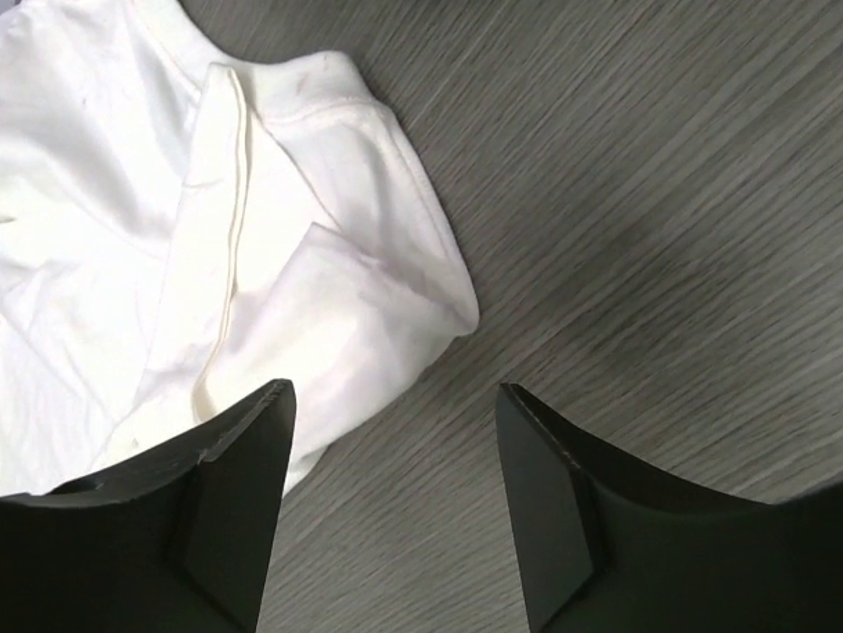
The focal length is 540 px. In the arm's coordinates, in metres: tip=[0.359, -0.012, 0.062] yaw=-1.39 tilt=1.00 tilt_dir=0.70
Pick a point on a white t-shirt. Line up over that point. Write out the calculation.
White t-shirt: pixel (204, 225)
Spot straight below the gripper: (479, 378)
Gap right in the picture ≈ -0.140 m
Gap up in the picture ≈ 0.061 m
Picture right, in the arm's axes = (cos(yaw), sin(yaw)) = (cos(-1.39), sin(-1.39)) = (0.180, -0.984)
Picture up, in the arm's axes = (-sin(yaw), cos(yaw)) = (0.984, 0.180)
Move = gap right × picture right + gap up × picture up = -0.140 × (0.180, -0.984) + 0.061 × (0.984, 0.180) = (0.035, 0.149) m
New position = tip + move = (0.359, -0.012) + (0.035, 0.149) = (0.394, 0.137) m
Length of the move = √(0.035² + 0.149²) = 0.153 m
Lined up before moving (within 0.02 m)? 0.153 ≥ 0.02, so no
